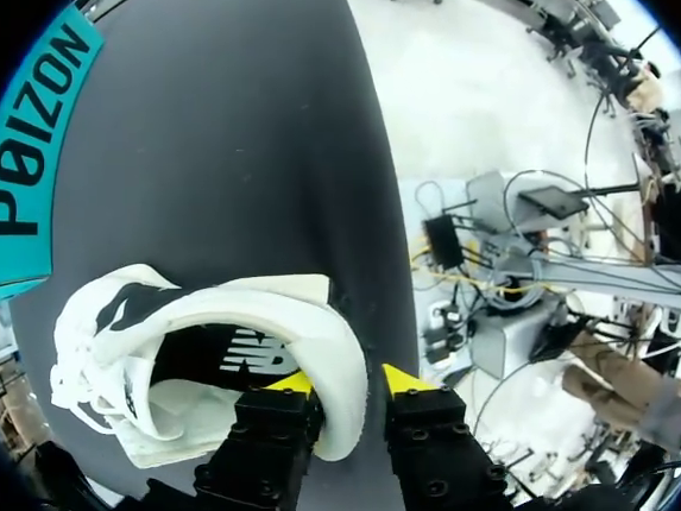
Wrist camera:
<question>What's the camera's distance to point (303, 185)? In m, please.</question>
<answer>About 0.184 meters</answer>
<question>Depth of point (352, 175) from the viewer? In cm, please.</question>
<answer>About 18.9 centimeters</answer>
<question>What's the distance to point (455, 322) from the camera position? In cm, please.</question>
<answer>About 84.5 centimeters</answer>
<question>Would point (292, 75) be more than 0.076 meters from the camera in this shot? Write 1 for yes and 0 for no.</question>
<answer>1</answer>
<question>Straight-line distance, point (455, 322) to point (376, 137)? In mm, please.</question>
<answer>About 842 millimeters</answer>
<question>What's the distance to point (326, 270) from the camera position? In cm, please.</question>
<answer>About 18.7 centimeters</answer>
